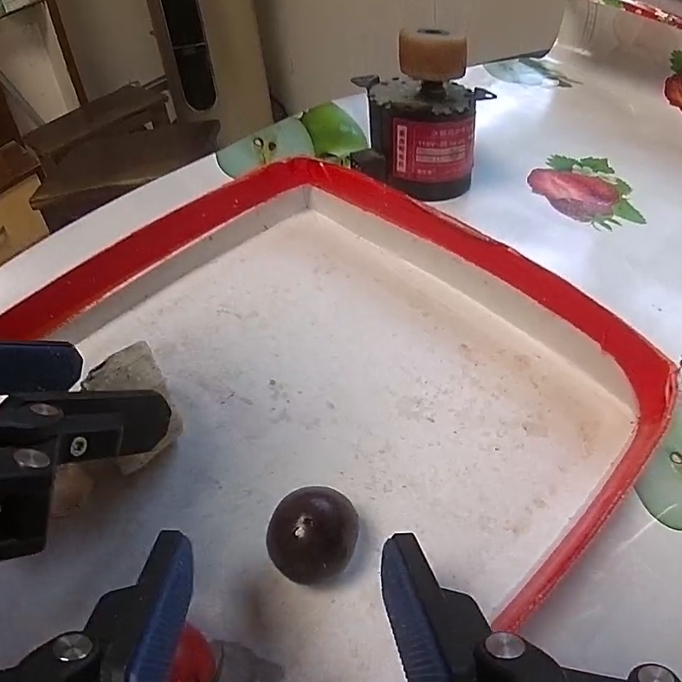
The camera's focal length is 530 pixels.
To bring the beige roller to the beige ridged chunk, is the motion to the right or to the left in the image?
left
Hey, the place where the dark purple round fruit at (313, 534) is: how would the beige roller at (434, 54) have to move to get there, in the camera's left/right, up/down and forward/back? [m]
left by 0.062, down by 0.198 and back by 0.065
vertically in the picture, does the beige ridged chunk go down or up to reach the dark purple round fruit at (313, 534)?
down
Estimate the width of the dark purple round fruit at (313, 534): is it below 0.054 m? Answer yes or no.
yes
